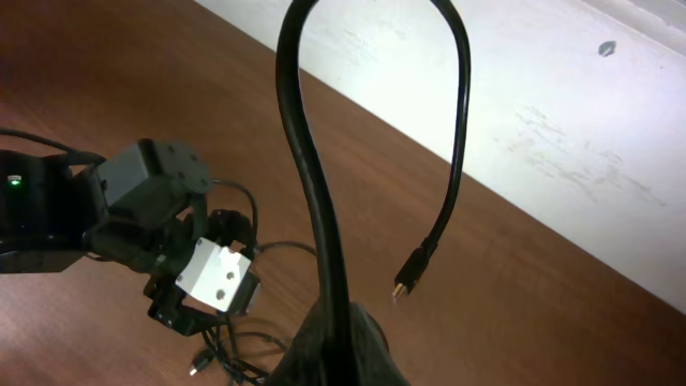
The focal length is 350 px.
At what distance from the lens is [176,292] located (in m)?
0.355

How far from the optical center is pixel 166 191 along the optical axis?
0.928 ft

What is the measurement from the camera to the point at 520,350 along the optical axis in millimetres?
581

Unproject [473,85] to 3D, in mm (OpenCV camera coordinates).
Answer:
(219, -176, 570)

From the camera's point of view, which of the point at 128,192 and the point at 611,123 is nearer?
the point at 128,192

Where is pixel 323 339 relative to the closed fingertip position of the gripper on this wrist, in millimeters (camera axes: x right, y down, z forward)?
(-3, -5, -23)

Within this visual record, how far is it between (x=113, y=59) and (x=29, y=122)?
192 mm

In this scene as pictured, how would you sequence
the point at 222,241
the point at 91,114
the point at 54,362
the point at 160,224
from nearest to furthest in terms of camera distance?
the point at 160,224
the point at 222,241
the point at 54,362
the point at 91,114

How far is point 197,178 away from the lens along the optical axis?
0.313 meters

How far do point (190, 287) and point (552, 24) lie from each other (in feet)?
1.749

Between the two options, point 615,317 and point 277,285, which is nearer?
point 277,285

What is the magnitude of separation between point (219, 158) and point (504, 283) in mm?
570

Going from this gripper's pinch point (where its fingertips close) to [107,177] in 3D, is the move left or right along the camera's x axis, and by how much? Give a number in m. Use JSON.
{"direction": "left", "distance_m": 0.186}

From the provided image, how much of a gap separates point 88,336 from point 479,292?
0.614 meters

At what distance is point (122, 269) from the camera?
526mm

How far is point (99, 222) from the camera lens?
0.273m

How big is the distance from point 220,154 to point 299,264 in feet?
0.824

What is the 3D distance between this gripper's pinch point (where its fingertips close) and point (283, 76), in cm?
6.6

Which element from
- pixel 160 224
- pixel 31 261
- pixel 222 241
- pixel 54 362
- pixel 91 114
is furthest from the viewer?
pixel 91 114

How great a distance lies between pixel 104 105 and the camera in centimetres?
64.4

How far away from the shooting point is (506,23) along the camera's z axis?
18.66 inches

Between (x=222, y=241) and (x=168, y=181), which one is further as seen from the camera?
(x=222, y=241)

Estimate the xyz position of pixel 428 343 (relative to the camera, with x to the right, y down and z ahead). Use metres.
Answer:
(0.142, 0.245, 0.559)

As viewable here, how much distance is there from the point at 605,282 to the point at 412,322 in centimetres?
41.2

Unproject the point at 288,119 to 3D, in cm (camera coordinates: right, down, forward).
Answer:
(-1.2, -1.8, 8.5)

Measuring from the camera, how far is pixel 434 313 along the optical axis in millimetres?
582

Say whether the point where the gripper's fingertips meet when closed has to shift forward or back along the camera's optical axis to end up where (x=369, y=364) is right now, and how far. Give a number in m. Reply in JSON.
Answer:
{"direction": "back", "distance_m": 0.034}
